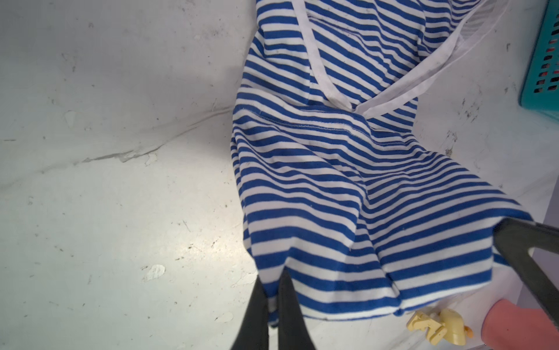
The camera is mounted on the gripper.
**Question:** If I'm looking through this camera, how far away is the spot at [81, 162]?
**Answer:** 145 millimetres.

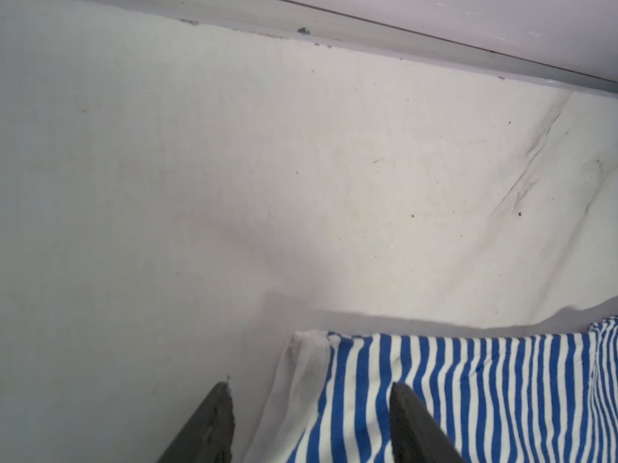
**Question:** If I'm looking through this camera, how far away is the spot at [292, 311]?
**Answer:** 114 millimetres.

